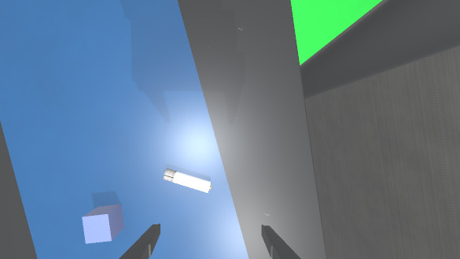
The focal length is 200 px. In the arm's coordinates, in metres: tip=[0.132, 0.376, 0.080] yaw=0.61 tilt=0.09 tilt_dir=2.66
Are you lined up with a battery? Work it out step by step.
Battery: pixel (187, 180)
Spot straight below the gripper: (215, 181)
Error right in the image ≈ -0.025 m
Error up in the image ≈ 0.003 m
Image right, in the arm's axes = (cos(yaw), sin(yaw)) = (cos(0.61), sin(0.61)) = (0.820, 0.573)
Image up, in the arm's axes = (-sin(yaw), cos(yaw)) = (-0.573, 0.820)
Move = error right × image right + error up × image up = -0.025 × (0.820, 0.573) + 0.003 × (-0.573, 0.820) = (-0.022, -0.012) m
Target = tip + move = (0.132, 0.376) + (-0.022, -0.012) = (0.110, 0.364) m
Distance to move = √((-0.022)² + (-0.012)²) = 0.025 m
Lined up (within 0.02 m)? 0.025 ≥ 0.02, so no
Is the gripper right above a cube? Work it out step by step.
Cube: pixel (103, 223)
Spot straight below the gripper: (215, 181)
Error right in the image ≈ -0.097 m
Error up in the image ≈ -0.032 m
Image right, in the arm's axes = (cos(yaw), sin(yaw)) = (cos(0.61), sin(0.61)) = (0.820, 0.573)
Image up, in the arm's axes = (-sin(yaw), cos(yaw)) = (-0.573, 0.820)
Move = error right × image right + error up × image up = -0.097 × (0.820, 0.573) + (-0.032) × (-0.573, 0.820) = (-0.061, -0.082) m
Target = tip + move = (0.132, 0.376) + (-0.061, -0.082) = (0.071, 0.294) m
Distance to move = √((-0.061)² + (-0.082)²) = 0.102 m
Lined up (within 0.02 m)? 0.102 ≥ 0.02, so no
